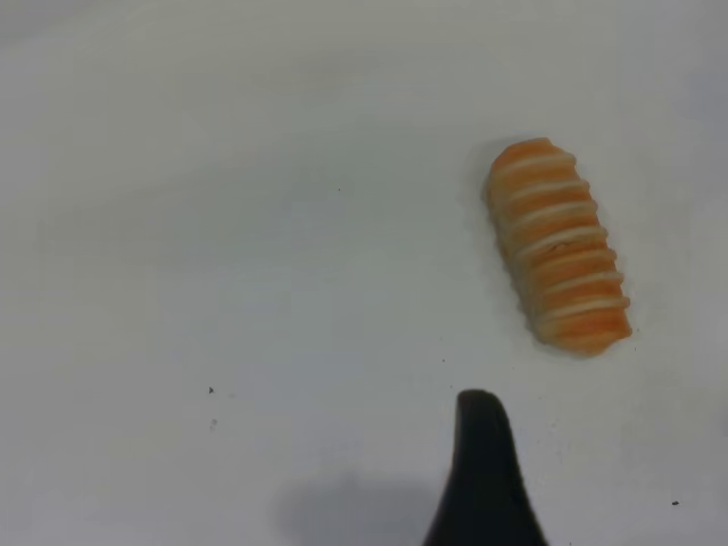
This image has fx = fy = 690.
the bread at 552,236 how wide
In cm, please.
6 cm
What would a ruler say the bread at 552,236 is, lengthwise, in cm?
14 cm
What's the z-distance of the bread at 552,236 from the camera, in cm?
41 cm
